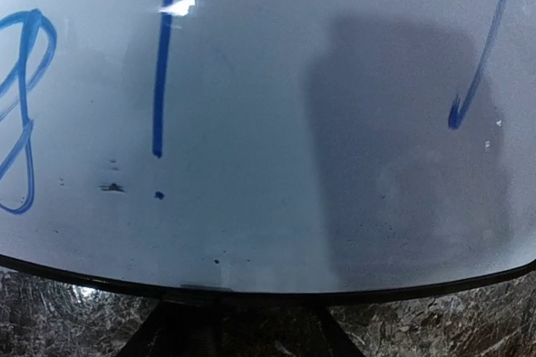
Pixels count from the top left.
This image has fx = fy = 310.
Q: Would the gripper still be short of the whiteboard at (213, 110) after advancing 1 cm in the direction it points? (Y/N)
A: Y
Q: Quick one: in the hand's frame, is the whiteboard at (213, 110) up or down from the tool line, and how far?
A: 5.7 cm up
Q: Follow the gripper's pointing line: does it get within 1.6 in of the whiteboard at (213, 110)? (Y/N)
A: N
